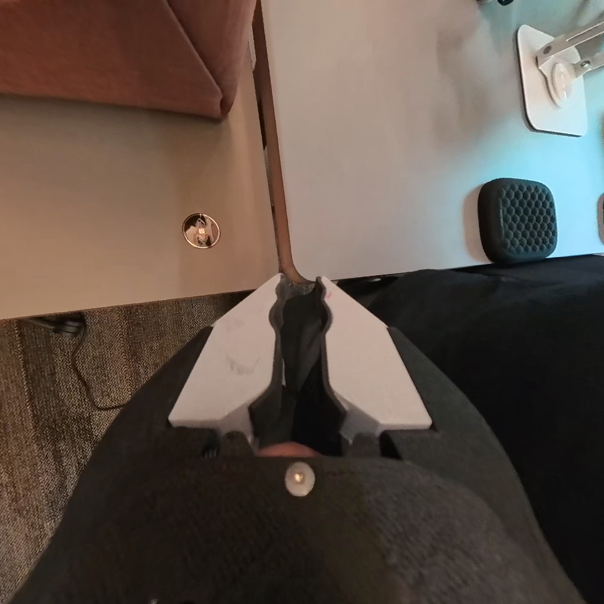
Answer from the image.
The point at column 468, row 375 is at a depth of 0.168 m.
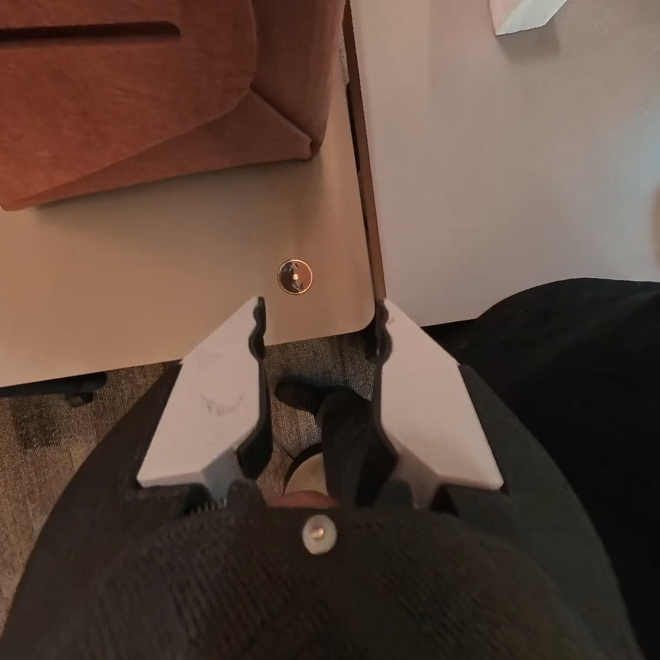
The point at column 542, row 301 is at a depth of 0.255 m.
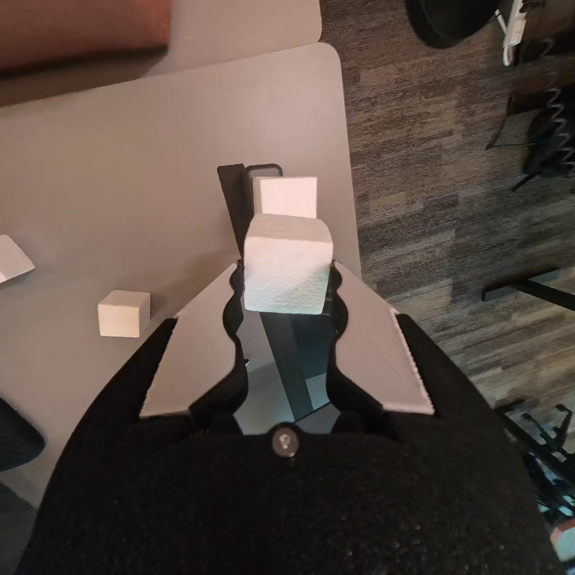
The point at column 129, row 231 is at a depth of 0.335 m.
